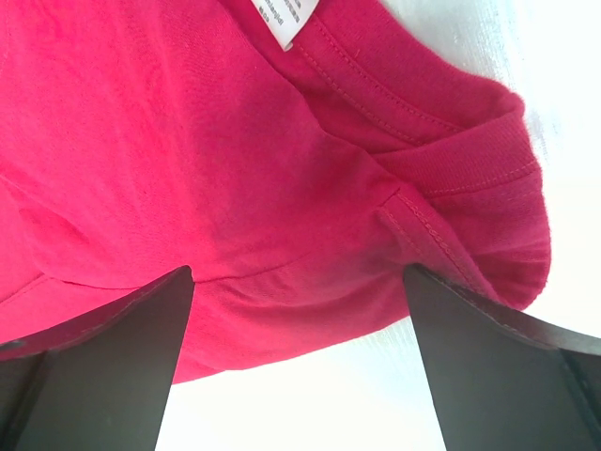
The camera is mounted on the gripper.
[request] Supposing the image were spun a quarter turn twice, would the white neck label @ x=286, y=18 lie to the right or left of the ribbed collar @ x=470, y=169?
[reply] Right
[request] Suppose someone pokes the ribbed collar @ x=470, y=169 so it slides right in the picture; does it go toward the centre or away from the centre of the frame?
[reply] Away from the centre
